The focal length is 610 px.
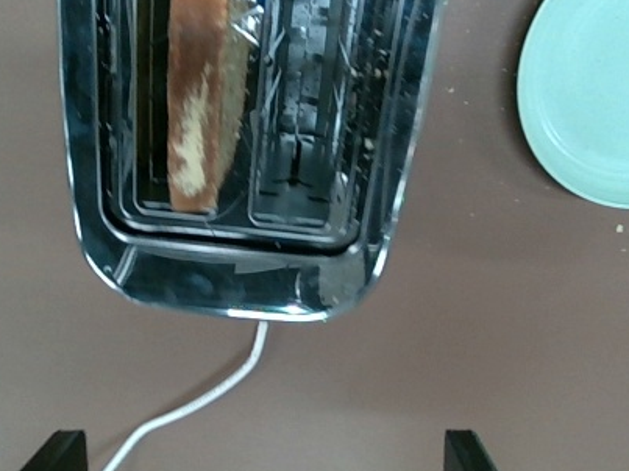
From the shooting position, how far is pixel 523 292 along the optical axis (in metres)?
0.50

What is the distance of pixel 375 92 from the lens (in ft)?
0.82

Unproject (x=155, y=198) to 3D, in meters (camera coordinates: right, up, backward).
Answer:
(-0.072, 0.017, -0.271)

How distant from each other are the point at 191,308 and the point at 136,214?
0.179 feet

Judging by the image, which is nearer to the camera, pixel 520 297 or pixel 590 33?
pixel 590 33

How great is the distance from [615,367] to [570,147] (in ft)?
0.72

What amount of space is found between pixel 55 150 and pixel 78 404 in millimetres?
243

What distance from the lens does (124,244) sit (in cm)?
27.7

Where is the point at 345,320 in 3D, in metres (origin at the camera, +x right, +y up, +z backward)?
(0.026, -0.071, -0.512)

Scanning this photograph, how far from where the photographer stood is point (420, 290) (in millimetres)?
500

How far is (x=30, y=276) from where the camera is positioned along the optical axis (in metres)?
0.49

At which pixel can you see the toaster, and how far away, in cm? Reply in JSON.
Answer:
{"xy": [255, 66], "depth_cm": 25.0}

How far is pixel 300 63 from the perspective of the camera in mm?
266

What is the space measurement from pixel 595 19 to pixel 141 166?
318 mm

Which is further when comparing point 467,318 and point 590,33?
point 467,318

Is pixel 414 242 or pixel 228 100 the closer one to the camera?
pixel 228 100

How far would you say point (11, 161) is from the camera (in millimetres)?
450

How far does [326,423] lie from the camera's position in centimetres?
56.1
